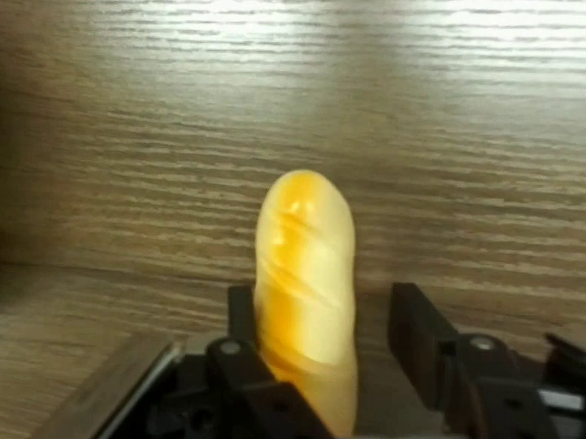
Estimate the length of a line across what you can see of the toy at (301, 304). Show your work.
Real size ~ 3.0 cm
Endpoints: (253, 305), (355, 303)
Size in pixels = sqrt((355 - 253)**2 + (305 - 303)**2) = 102 px
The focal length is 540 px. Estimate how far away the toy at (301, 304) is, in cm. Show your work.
Depth = focal length * real size / size in pixels = 540 * 3.0 / 102 = 15.9 cm
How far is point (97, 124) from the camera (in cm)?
19.4
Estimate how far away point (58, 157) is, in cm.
19.8
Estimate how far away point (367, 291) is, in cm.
18.2
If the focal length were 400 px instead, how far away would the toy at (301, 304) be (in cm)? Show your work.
Depth = focal length * real size / size in pixels = 400 * 3.0 / 102 = 11.8 cm
